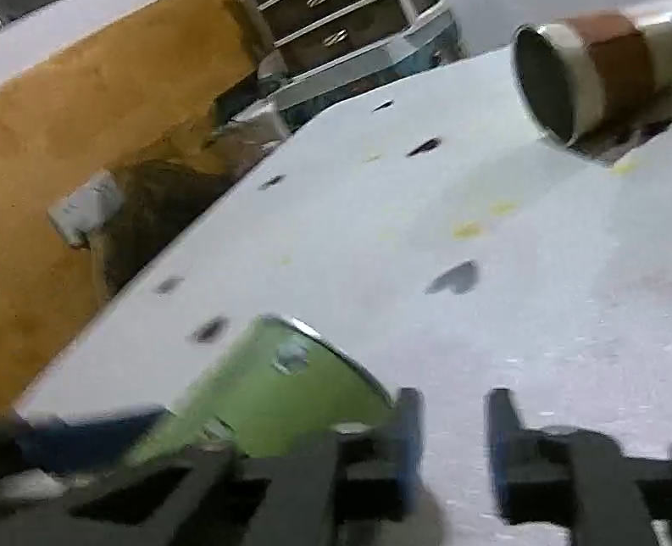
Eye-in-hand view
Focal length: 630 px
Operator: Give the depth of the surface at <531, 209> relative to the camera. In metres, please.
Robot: Approx. 0.335 metres
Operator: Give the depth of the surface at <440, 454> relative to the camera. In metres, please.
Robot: Approx. 0.222 metres
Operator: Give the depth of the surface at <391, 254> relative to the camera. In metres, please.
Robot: Approx. 0.380 metres
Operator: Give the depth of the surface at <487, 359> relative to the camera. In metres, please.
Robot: Approx. 0.252 metres
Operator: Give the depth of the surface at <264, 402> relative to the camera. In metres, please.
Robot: Approx. 0.180 metres
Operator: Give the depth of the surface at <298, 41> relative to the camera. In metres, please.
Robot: Approx. 1.292 metres
